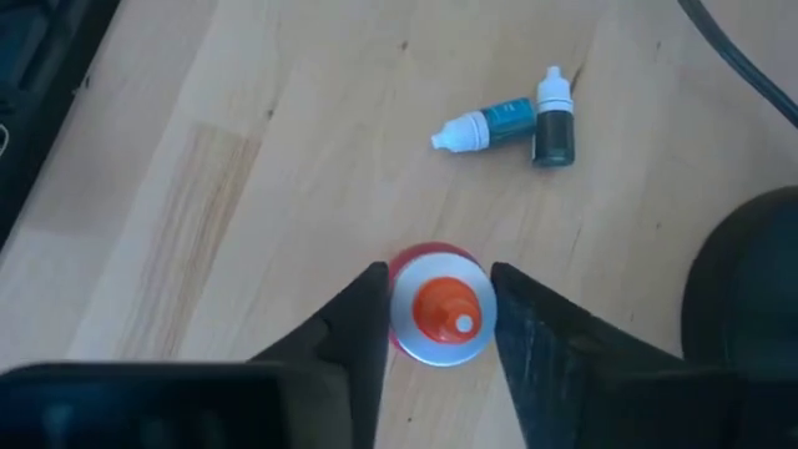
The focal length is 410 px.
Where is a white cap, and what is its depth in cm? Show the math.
Location: (555, 100)
Edges: (538, 89), (569, 89)
Apparent size = 569 - 538 = 31 px
Real size ~ 1.4 cm
Depth = focal length * real size / apparent size = 410 * 1.4 / 31 = 18.5 cm
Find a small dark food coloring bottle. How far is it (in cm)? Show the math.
Location: (552, 155)
Edges: (538, 116), (572, 116)
Apparent size = 572 - 538 = 34 px
Real size ~ 1.6 cm
Depth = focal length * real size / apparent size = 410 * 1.6 / 34 = 19.3 cm
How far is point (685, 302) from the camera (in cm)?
19.4
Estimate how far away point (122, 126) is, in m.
0.195
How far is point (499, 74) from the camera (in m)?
0.206
